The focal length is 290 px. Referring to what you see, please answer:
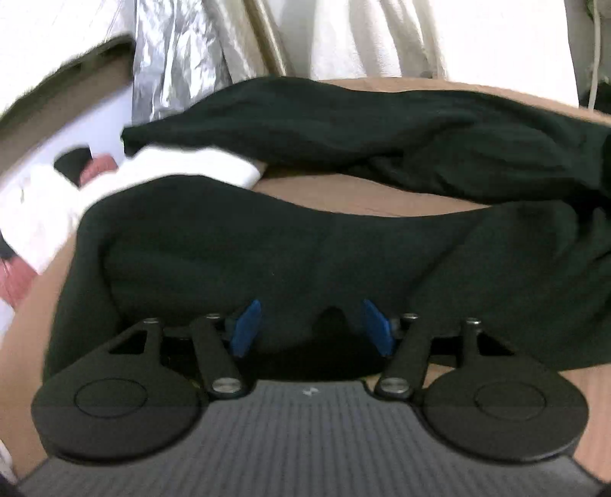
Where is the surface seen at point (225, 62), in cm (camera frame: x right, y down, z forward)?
(-33.6, -72.8, 95.1)

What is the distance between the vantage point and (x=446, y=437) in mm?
41

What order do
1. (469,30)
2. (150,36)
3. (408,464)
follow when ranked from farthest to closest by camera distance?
(150,36)
(469,30)
(408,464)

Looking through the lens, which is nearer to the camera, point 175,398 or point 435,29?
point 175,398

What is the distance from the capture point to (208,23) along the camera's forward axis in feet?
2.628

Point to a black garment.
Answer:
(306, 244)

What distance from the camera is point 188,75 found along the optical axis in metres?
0.858

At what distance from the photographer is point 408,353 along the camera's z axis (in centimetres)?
7.6

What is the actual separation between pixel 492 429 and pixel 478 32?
837mm

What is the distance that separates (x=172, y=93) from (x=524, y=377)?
3.693 ft

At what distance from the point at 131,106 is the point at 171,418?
3.666 feet

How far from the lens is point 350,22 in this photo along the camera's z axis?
650 mm

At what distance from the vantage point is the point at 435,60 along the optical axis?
1.881ft

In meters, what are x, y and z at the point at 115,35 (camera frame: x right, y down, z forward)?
(-0.547, -0.586, 0.493)

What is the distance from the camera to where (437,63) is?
1.875ft

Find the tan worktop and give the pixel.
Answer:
(363, 196)

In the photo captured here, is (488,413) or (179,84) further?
(179,84)

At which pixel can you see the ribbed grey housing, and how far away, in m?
(307,392), 0.060 m

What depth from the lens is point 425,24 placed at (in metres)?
0.521

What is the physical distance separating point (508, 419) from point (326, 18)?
956 mm

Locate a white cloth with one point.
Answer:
(199, 168)
